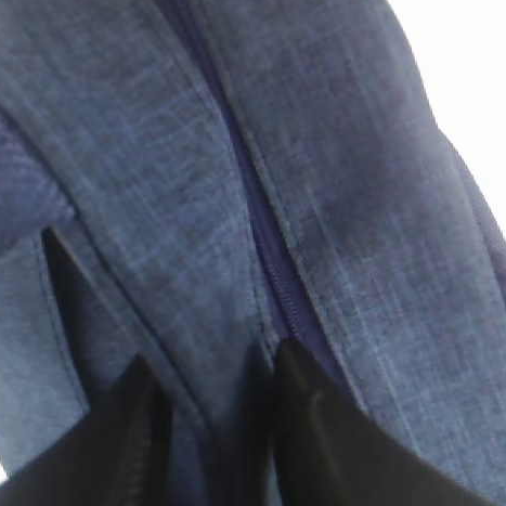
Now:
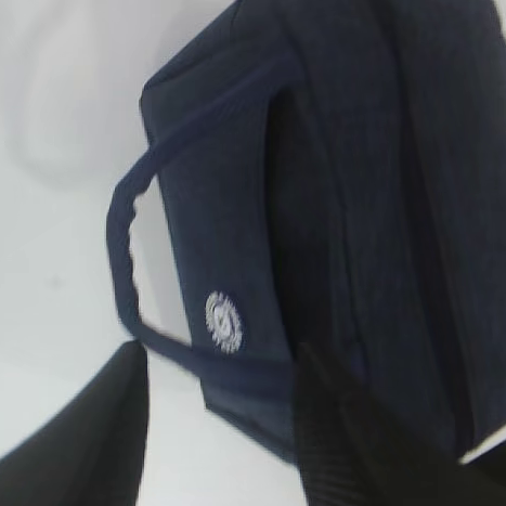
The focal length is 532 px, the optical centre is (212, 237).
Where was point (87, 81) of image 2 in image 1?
out of view
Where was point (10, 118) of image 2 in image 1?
out of view
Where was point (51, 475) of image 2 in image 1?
on the gripper
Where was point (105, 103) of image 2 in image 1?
out of view
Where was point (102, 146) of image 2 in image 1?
out of view
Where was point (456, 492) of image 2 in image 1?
on the gripper
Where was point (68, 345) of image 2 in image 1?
out of view
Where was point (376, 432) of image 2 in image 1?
on the gripper
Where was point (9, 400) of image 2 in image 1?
out of view
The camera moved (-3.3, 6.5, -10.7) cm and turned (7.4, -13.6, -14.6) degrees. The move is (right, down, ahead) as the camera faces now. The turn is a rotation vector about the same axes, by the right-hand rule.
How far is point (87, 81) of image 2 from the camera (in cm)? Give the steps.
Same point in image 1: out of view, so can't triangulate
Depth ≈ 39.8 cm
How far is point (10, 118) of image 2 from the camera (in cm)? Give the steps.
Same point in image 1: out of view, so can't triangulate
Depth ≈ 39.7 cm
